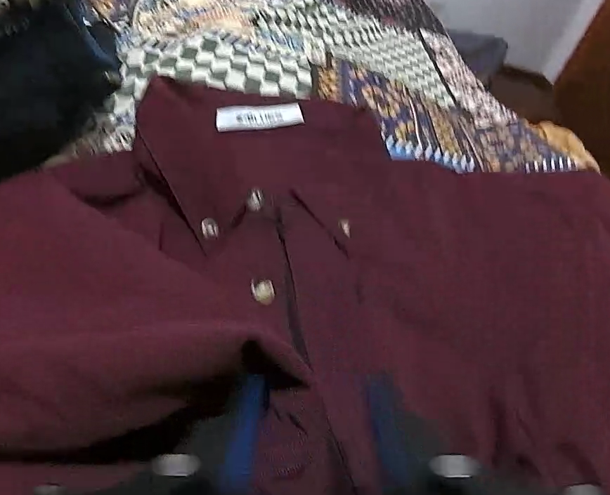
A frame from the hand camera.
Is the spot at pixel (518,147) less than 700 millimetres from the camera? Yes.
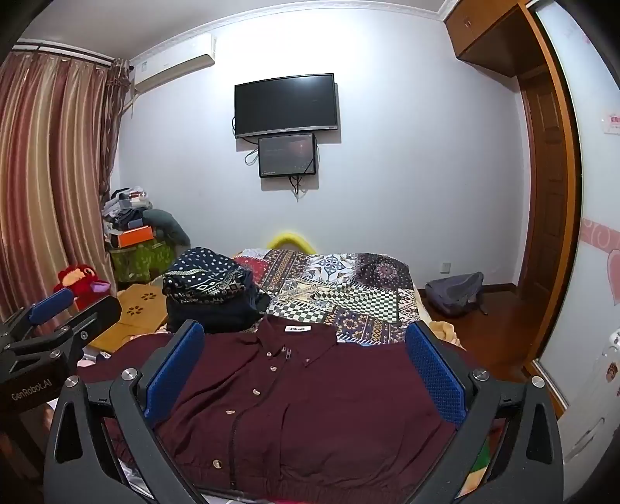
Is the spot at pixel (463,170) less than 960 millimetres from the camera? No.
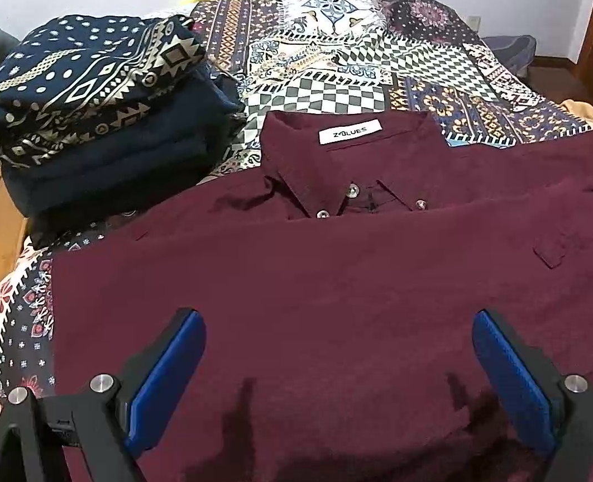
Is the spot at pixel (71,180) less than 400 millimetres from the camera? Yes.
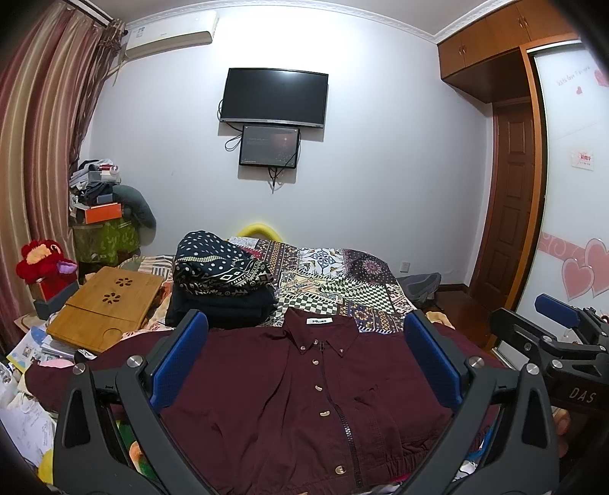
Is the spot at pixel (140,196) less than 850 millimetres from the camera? No.
